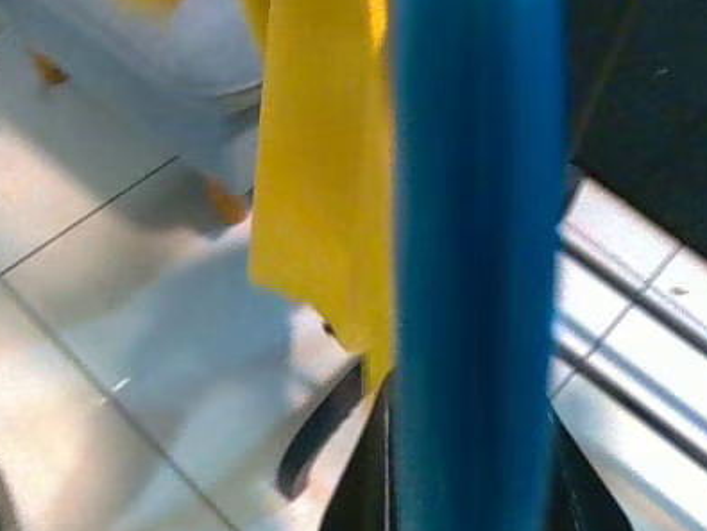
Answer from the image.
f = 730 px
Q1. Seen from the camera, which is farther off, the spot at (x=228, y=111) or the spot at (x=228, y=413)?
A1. spot at (x=228, y=413)

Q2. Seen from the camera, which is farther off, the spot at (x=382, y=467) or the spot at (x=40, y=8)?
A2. spot at (x=40, y=8)

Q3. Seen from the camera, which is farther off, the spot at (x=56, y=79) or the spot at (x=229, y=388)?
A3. spot at (x=56, y=79)

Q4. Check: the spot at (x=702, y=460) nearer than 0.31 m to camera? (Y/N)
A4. N

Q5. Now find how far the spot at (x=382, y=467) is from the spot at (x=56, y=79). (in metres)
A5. 1.080

